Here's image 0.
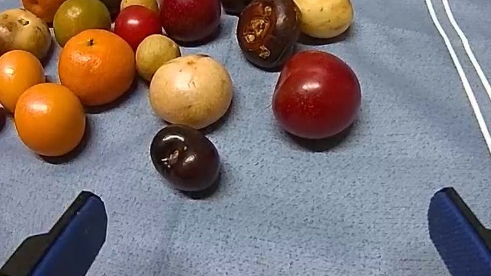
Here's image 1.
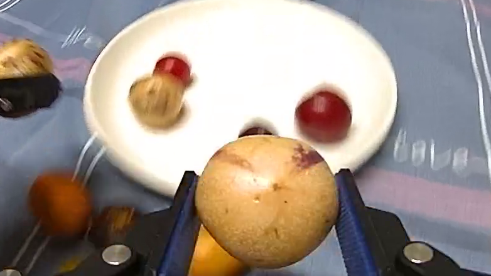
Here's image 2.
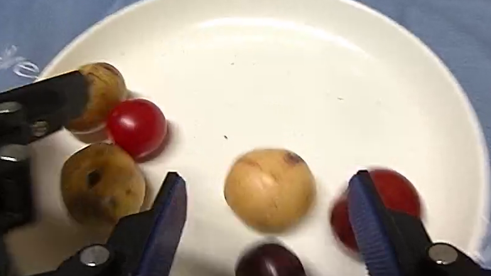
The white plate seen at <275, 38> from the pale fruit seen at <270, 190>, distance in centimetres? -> 12.3
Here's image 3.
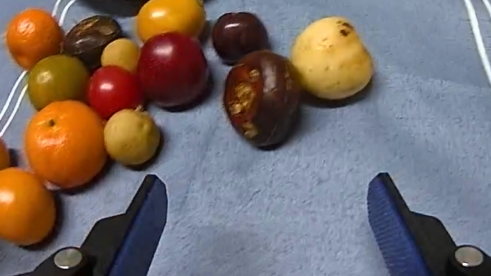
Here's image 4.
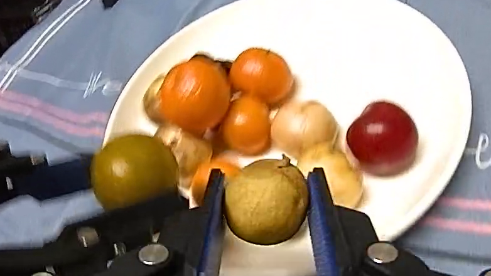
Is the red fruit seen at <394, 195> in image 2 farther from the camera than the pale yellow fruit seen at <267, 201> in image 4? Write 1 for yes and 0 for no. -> 1
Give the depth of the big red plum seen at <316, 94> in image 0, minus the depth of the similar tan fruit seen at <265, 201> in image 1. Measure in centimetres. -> 7.3
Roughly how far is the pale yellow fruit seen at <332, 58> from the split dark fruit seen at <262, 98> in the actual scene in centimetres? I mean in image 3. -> 3.5
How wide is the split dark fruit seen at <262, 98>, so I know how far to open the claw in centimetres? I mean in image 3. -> 3.6
